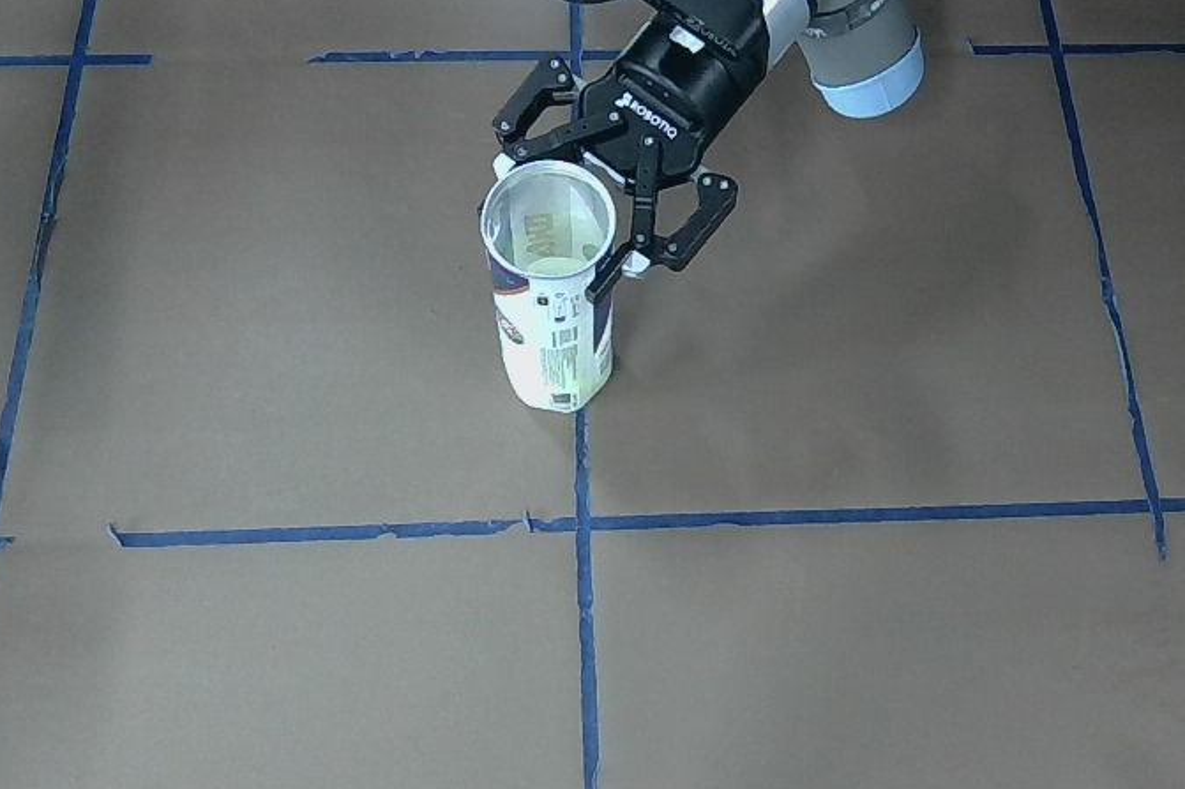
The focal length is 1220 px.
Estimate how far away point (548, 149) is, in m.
0.712
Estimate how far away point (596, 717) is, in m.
0.782
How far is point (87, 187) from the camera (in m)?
0.928
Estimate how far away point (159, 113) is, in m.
0.958
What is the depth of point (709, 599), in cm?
81.6
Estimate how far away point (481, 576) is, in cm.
81.8
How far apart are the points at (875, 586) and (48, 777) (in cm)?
53.8
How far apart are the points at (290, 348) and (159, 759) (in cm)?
29.0
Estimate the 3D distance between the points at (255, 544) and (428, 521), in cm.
11.6
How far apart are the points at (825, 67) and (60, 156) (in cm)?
58.3
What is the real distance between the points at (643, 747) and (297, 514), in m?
0.280
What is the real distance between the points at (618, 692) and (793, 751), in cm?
11.8
